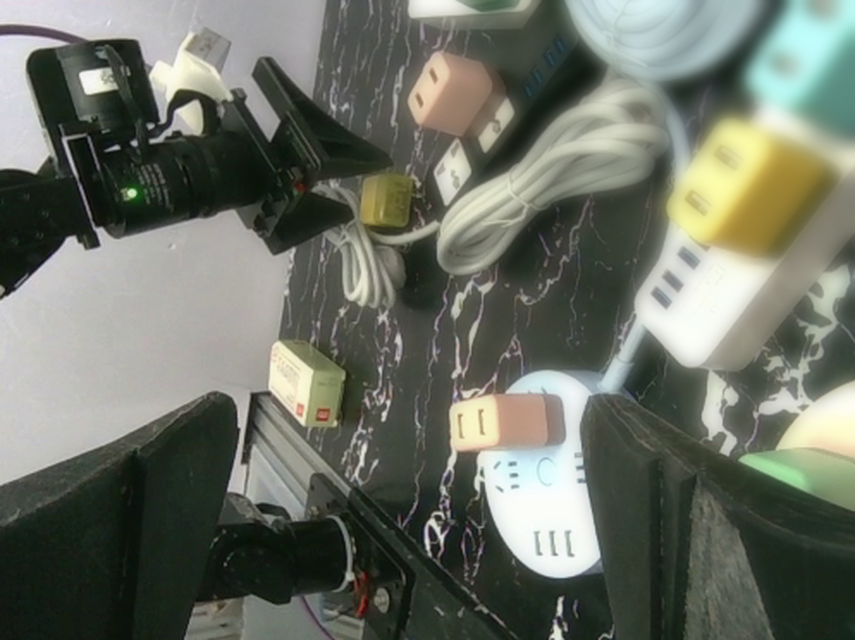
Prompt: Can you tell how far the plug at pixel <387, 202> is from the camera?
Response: The plug at pixel <387, 202> lies at roughly 0.541 m from the camera.

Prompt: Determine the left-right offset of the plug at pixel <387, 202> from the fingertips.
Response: The left/right displacement of the plug at pixel <387, 202> relative to the tool tip is 0.032 m left.

